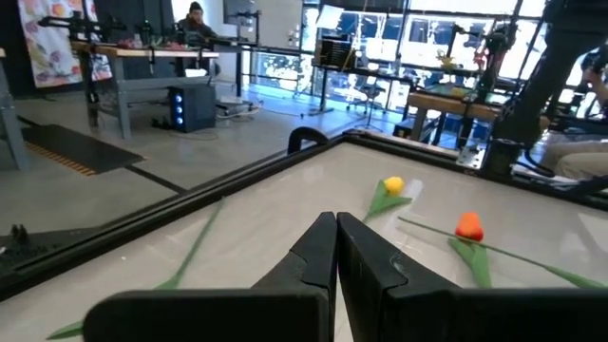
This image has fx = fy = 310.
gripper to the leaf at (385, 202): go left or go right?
right

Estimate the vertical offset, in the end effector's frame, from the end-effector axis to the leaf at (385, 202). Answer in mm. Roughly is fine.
down: 164 mm

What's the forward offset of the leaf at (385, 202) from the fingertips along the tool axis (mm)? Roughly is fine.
369 mm

